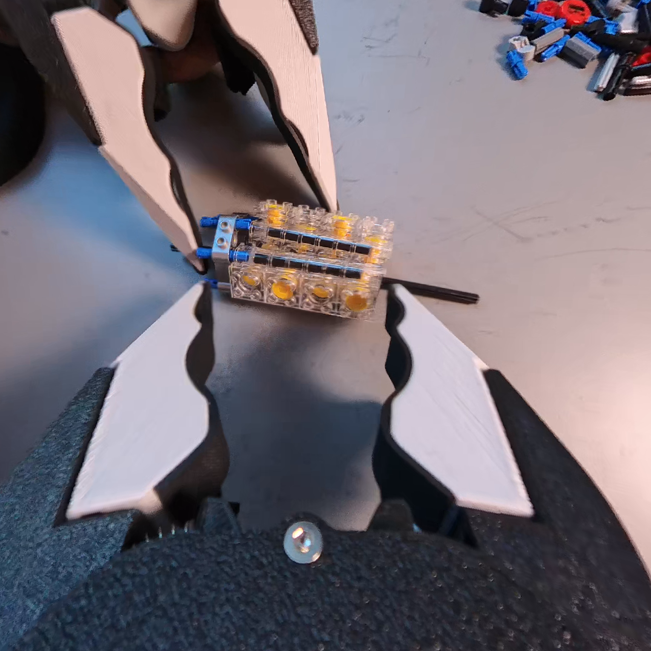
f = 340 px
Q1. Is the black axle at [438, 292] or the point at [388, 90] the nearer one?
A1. the black axle at [438, 292]

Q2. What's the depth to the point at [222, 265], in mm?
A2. roughly 155 millimetres

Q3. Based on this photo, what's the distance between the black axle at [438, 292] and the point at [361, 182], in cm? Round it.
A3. roughly 7 centimetres

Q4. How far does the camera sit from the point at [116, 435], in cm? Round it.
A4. roughly 7 centimetres

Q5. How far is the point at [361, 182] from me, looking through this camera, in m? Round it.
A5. roughly 0.18 metres

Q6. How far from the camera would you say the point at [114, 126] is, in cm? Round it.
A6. roughly 13 centimetres

